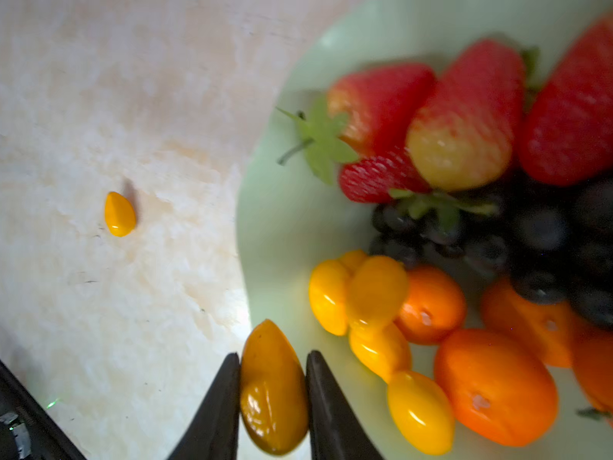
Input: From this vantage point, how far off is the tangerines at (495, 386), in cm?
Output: About 12.0 cm from the camera.
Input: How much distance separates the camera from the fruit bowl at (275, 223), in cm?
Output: I'd estimate 14.6 cm.
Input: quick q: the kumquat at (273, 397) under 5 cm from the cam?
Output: no
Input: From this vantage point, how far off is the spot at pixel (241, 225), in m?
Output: The camera is 0.137 m from the spot at pixel (241, 225).
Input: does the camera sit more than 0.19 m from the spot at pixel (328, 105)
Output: no
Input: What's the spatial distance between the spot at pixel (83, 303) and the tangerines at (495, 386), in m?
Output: Looks like 0.350 m.
